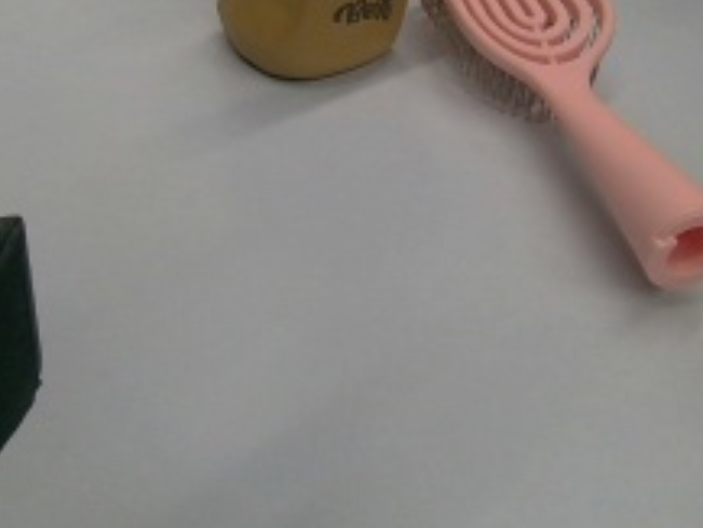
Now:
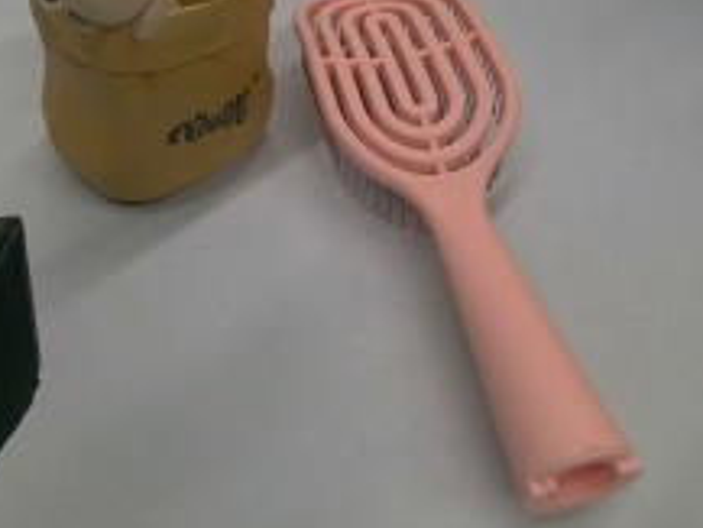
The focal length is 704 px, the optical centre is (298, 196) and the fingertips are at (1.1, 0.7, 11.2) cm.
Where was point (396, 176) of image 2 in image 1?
[517, 62]
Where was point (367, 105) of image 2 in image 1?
[490, 14]
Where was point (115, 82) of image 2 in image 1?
out of view
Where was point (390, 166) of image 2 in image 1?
[512, 55]
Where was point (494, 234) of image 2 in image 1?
[600, 102]
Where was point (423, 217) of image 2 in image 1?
[538, 93]
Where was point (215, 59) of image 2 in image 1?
out of view
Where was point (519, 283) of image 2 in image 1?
[626, 128]
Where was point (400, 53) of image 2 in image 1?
out of view
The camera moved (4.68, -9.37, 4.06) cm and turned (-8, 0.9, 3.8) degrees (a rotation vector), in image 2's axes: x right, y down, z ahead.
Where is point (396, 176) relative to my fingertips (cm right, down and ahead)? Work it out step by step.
Match in image 1: (517, 62)
Lens distortion: small
Without the rotation = (517, 62) rotated by (8, -0.9, -3.8) degrees = (500, -57)
Parallax in y = -57 − 176 = -233 px
Pixels from centre = -57 − 196 = -253 px
Depth = (focal length × move down − pixels from centre × move ahead) ÷ parallax = (704 × (-9.37) − (-253) × 4.06) ÷ (-233) = (-6596.48 − (-1027.18)) ÷ (-233) = -5569.3 ÷ (-233) = 23.9 cm
Right of the camera = (x − centre x) × depth ÷ focal length = (396 − 298) × 23.9 ÷ 704 = 3.3 cm
Down from the camera = (y − centre y) × depth ÷ focal length = (176 − 196) × 23.9 ÷ 704 = -0.7 cm
Offset = (right, down, depth) − fingertips = (3.3, -0.7, 23.9) − (1.1, 0.7, 11.2) = (2.2, -1.4, 12.7) cm
Would closing now pinch that exact spot? no
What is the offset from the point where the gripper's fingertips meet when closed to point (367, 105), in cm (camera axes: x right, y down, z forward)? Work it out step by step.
Match in image 1: (490, 14)
Lens distortion: small
Without the rotation = (490, 14) rotated by (8, -0.9, -3.8) degrees = (471, -107)
Parallax in y = -107 − 105 = -212 px
Pixels from centre = -107 − 196 = -303 px
Depth = (focal length × move down − pixels from centre × move ahead) ÷ parallax = (704 × (-9.37) − (-303) × 4.06) ÷ (-212) = (-6596.48 − (-1230.18)) ÷ (-212) = -5366.3 ÷ (-212) = 25.3 cm
Right of the camera = (x − centre x) × depth ÷ focal length = (367 − 298) × 25.3 ÷ 704 = 2.5 cm
Down from the camera = (y − centre y) × depth ÷ focal length = (105 − 196) × 25.3 ÷ 704 = -3.3 cm
Offset = (right, down, depth) − fingertips = (2.5, -3.3, 25.3) − (1.1, 0.7, 11.2) = (1.4, -4.0, 14.1) cm
Would closing now pinch that exact spot? no
